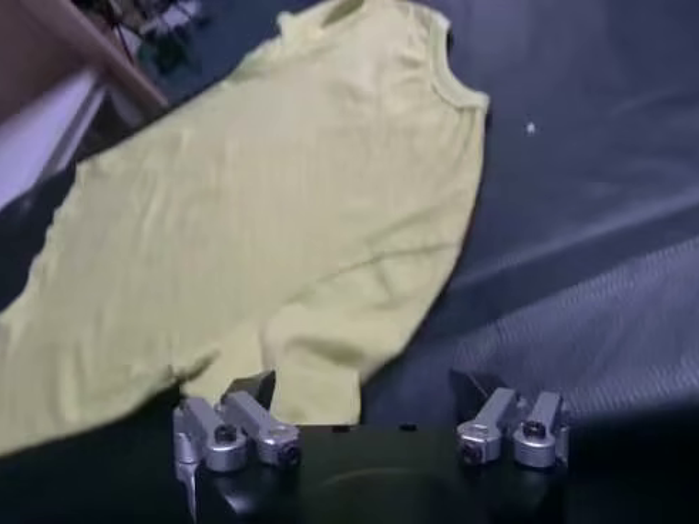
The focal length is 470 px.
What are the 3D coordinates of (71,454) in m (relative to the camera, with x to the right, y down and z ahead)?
(-0.214, 0.148, 0.351)

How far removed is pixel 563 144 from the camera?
1.105 ft

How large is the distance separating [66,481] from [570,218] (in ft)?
1.30

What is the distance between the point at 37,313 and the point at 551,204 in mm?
525

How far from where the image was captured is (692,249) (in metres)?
0.25

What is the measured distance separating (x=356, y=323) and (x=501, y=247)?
0.351ft

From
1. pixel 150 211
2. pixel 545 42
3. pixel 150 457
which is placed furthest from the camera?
pixel 150 211

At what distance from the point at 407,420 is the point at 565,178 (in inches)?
7.55

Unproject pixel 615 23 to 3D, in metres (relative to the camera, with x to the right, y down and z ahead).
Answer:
(0.223, -0.200, 0.398)

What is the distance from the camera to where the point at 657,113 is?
12.54 inches

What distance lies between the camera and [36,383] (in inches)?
16.81

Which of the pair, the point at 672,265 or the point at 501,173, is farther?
the point at 501,173

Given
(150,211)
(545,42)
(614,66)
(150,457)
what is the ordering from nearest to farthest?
(150,457)
(614,66)
(545,42)
(150,211)

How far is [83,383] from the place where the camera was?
1.301ft

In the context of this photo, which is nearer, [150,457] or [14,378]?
[150,457]

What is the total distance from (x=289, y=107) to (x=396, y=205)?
25.5cm

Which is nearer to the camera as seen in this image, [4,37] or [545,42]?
[545,42]

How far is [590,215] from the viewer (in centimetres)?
29.1

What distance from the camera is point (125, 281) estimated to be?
1.545 ft

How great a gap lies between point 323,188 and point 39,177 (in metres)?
0.86

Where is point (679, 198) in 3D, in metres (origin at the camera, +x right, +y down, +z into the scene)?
(0.191, -0.036, 0.273)

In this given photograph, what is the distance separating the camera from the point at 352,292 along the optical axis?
335mm

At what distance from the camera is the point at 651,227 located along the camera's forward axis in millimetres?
268
